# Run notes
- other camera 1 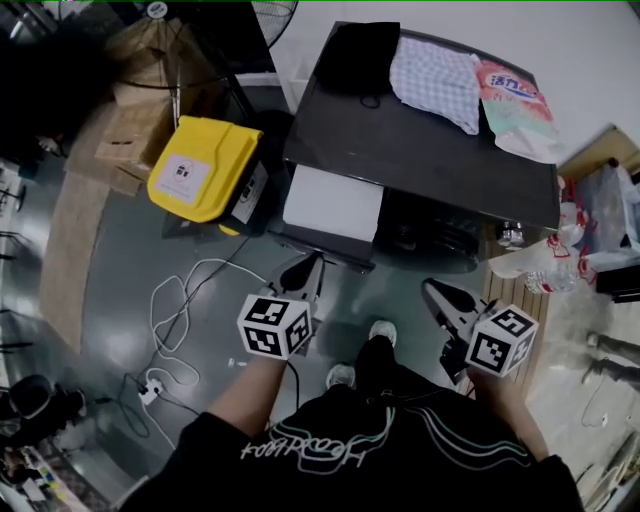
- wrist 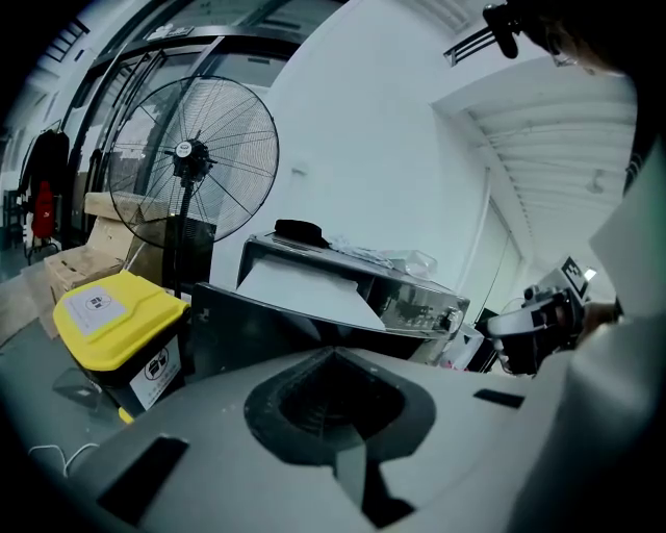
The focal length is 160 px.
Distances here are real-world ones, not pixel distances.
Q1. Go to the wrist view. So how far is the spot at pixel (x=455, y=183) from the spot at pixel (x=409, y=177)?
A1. Looks like 631 mm.

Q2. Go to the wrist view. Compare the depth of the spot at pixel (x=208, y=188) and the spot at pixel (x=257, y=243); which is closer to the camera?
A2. The spot at pixel (x=257, y=243) is nearer the lens.

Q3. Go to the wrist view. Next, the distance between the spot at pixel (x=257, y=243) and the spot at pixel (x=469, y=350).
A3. I'd say 1789 mm.

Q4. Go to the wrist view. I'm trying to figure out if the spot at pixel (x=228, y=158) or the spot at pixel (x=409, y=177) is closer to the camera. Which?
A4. Should be the spot at pixel (x=228, y=158).

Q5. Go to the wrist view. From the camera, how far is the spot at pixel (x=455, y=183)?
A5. Estimated at 1188 mm.

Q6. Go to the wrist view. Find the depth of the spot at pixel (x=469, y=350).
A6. Looks like 1066 mm.

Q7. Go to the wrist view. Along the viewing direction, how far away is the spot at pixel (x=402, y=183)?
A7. 1037 mm.

